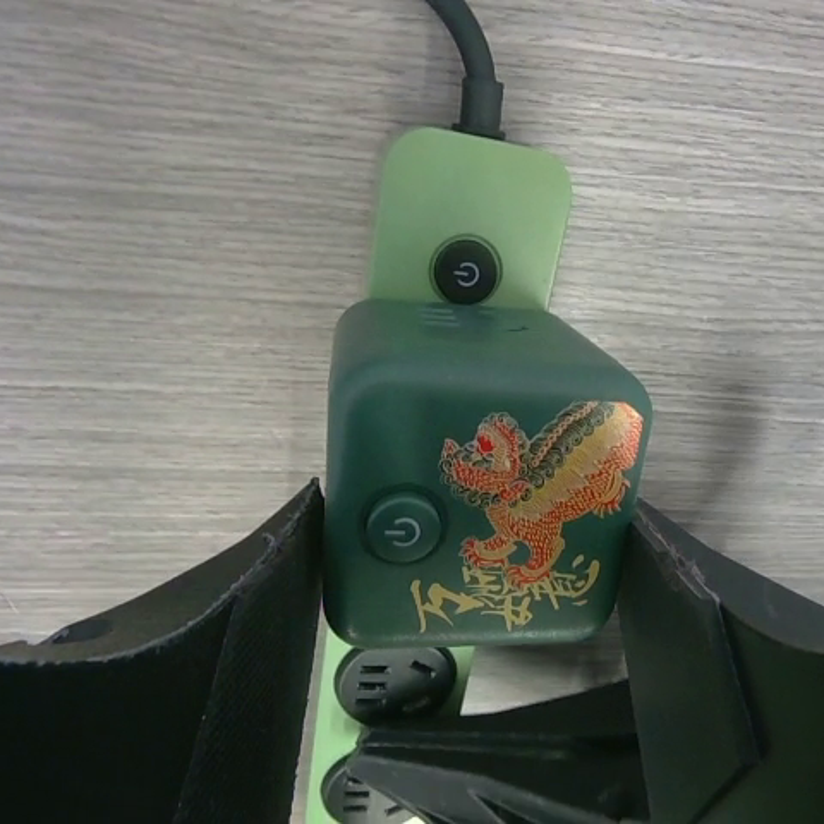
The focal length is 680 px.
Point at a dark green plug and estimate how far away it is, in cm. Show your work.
Pixel: (488, 433)
Edge pixels: (326, 472), (637, 482)
Size in pixels = √((637 − 326)² + (482 − 472)²) = 311 px
Real size ≈ 5.7 cm
Depth = focal length × real size / size in pixels = 680 × 5.7 / 311 = 12.5 cm
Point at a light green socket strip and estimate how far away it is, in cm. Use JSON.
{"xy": [450, 184], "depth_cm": 16.4}
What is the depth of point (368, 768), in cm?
20.1
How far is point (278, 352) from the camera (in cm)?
19.6
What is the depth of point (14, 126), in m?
0.167
